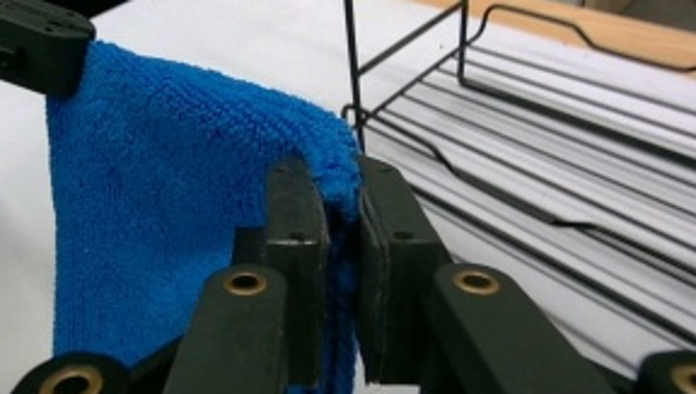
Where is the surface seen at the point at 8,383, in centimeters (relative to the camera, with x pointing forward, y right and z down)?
(23.6, -16.1, 8.9)

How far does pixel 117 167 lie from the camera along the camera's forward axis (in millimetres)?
163

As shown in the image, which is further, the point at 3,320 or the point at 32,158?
the point at 32,158

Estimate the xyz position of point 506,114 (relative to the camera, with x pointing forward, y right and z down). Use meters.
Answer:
(0.352, 0.101, -0.054)

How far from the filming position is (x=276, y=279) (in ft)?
0.22

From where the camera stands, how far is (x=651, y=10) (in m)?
1.61

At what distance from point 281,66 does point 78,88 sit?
262 millimetres

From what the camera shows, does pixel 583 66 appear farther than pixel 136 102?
Yes

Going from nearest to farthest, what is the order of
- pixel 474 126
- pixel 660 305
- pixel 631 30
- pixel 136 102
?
pixel 136 102, pixel 660 305, pixel 474 126, pixel 631 30

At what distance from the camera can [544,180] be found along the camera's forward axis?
1.014ft

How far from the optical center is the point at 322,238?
0.251 ft

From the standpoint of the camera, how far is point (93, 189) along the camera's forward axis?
170mm

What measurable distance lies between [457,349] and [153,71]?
12.7 centimetres

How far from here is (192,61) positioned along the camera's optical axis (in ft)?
1.43

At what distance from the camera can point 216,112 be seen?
12.9 centimetres

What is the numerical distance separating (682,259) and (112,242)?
9.96 inches

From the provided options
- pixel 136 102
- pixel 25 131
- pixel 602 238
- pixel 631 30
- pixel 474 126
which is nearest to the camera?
pixel 136 102

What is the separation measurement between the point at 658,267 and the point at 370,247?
0.755 ft

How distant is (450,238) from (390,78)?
15.6cm

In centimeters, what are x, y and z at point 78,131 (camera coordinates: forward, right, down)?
(17.0, -9.3, -2.2)

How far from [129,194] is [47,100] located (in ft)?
0.18

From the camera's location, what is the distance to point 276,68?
0.42 metres

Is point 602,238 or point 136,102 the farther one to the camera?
point 602,238
